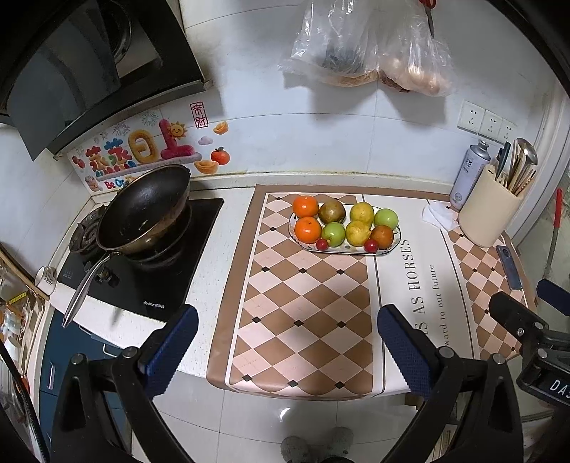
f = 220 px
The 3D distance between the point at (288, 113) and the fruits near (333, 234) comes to 33 cm.
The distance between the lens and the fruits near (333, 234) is 47 cm.
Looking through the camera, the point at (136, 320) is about 42 cm away.
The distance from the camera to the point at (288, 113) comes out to 50 cm.
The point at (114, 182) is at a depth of 71 cm.
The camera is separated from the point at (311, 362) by 36 cm.
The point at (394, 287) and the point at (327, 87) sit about 50 cm from each other.
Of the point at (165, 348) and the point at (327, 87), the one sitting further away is the point at (327, 87).
